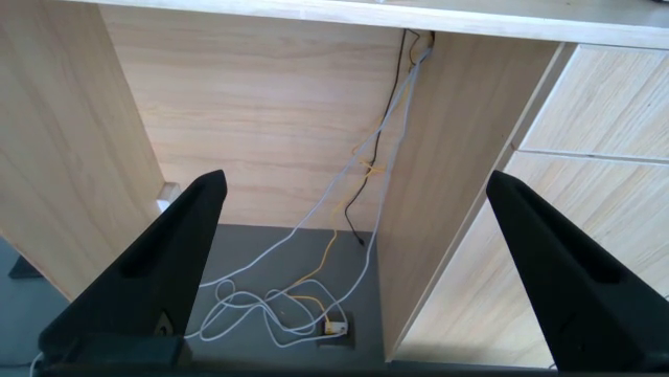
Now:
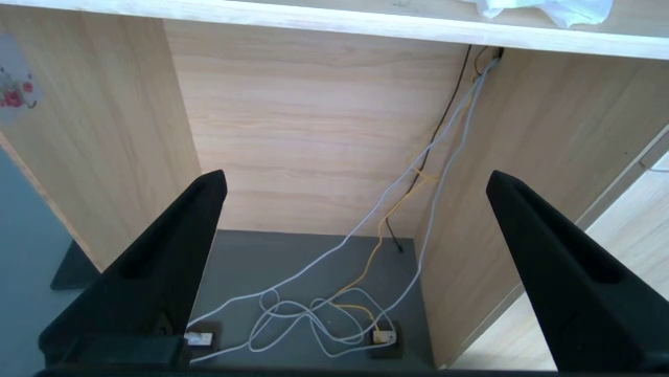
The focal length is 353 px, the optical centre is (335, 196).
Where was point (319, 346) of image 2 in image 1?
[269, 336]
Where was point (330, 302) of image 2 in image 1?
[285, 293]
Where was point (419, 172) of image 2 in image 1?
[369, 164]
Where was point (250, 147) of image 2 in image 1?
[202, 138]
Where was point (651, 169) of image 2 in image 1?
[518, 149]
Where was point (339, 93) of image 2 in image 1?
[281, 84]
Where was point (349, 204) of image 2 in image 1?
[307, 197]
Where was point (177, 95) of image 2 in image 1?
[122, 86]
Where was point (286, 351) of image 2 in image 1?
[237, 340]
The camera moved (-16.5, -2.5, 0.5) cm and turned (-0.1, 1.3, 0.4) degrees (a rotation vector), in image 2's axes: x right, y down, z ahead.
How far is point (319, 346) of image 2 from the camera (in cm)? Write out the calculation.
Match in image 1: (269, 336)
Lens distortion: small
Without the rotation = (269, 336) rotated by (0.1, -1.3, -0.4) degrees = (262, 336)
Disparity in x = 262 − 319 = -57 px
Pixels from centre = 262 − 335 = -73 px
Depth = (focal length × move right − pixels from centre × move ahead) / disparity = (353 × (-16.5) − (-73) × 0.5) / (-57) = (-5824.5 − (-36.5)) / (-57) = -5788 / (-57) = 101.5 cm
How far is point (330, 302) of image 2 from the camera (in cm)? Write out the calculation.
Match in image 1: (285, 293)
Lens distortion: small
Without the rotation = (285, 293) rotated by (0.1, -1.3, -0.4) degrees = (278, 293)
Disparity in x = 278 − 330 = -52 px
Pixels from centre = 278 − 335 = -57 px
Depth = (focal length × move right − pixels from centre × move ahead) / disparity = (353 × (-16.5) − (-57) × 0.5) / (-52) = (-5824.5 − (-28.5)) / (-52) = -5796 / (-52) = 111.5 cm
